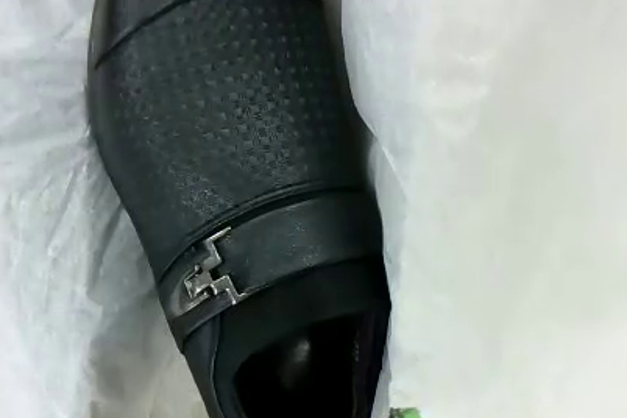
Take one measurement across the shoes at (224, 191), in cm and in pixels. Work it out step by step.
Physical size ≈ 9.0 cm
Edge pixels: (132, 221), (364, 146)
Size in the image = sqrt((364 - 132)^2 + (221 - 146)^2) = 244 px
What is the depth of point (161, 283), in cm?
21.0
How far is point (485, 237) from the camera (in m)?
0.177
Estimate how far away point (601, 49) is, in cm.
18.5
